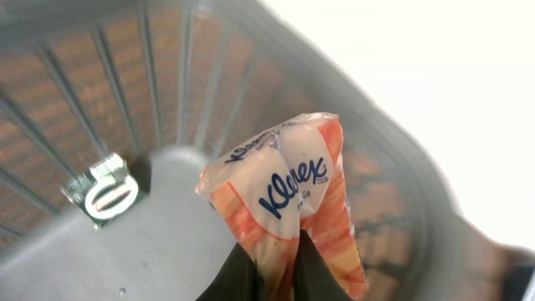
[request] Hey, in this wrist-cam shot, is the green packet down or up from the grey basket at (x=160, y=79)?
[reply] Down.
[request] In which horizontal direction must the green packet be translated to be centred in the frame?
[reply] Right.
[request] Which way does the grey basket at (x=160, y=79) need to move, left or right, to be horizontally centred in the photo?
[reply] Right.
